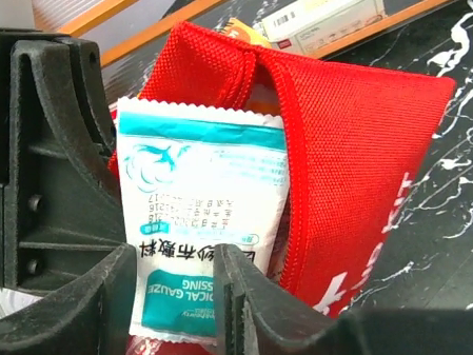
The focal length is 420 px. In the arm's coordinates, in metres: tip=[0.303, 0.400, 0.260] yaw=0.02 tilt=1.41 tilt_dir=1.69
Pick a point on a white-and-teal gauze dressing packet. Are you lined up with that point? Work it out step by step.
White-and-teal gauze dressing packet: pixel (201, 190)
Going straight down, the gripper lands at: (333, 347)
Error right in the image ~ 0.021 m, after correcting for the viewing angle (in raw pixels, the point is left of the landing spot)
Error up in the image ~ 0.010 m
Image right, in the arm's axes = (cos(yaw), sin(yaw)) = (cos(0.02), sin(0.02)) = (1.000, 0.020)
Image up, in the arm's axes = (-sin(yaw), cos(yaw)) = (-0.020, 1.000)
Move = error right * image right + error up * image up = 0.021 * (1.000, 0.020) + 0.010 * (-0.020, 1.000) = (0.021, 0.010) m
Goal = tip + move = (0.303, 0.400) + (0.021, 0.010) = (0.324, 0.410) m
Distance to move = sqrt(0.021**2 + 0.010**2) = 0.023 m
Lined up (within 0.02 m)? 0.023 >= 0.02, so no
